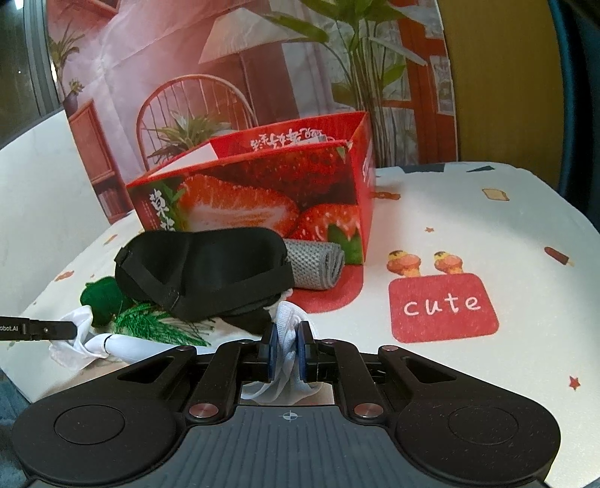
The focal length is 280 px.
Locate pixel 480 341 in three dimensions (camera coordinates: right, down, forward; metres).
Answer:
(0.150, 0.061, 0.172)

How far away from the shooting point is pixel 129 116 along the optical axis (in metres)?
0.701

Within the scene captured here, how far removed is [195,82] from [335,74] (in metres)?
0.369

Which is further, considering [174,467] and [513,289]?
[513,289]

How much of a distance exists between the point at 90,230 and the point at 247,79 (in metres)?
1.004

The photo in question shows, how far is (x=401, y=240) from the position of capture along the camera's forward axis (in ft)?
1.004

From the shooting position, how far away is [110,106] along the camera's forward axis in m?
0.684

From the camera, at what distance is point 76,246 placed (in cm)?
104.1

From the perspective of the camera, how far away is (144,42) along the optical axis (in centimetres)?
54.5

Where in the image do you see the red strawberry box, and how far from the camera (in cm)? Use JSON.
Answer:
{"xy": [262, 195], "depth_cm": 27.3}

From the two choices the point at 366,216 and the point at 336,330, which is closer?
the point at 336,330

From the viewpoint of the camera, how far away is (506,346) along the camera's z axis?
159 mm

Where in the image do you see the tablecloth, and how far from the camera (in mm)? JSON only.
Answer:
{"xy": [443, 304], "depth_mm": 214}

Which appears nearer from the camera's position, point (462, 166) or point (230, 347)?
point (230, 347)

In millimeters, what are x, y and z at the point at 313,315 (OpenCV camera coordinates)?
(24, 48, 246)

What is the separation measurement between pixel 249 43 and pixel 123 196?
69.5cm

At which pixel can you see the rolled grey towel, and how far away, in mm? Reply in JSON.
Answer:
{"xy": [319, 266], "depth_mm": 246}

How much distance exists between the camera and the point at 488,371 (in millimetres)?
151

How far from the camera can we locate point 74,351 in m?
0.217

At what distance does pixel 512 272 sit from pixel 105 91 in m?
1.093
